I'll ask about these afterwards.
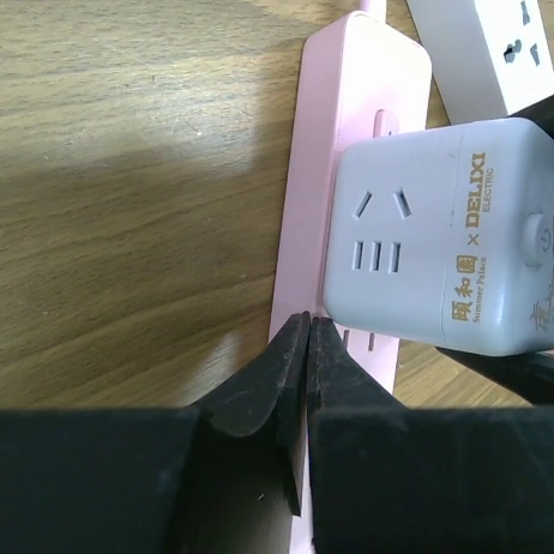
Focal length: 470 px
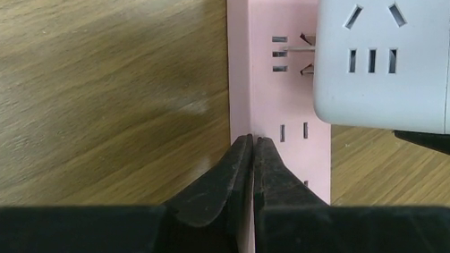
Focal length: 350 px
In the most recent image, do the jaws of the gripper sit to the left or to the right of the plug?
left

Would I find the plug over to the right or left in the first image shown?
right

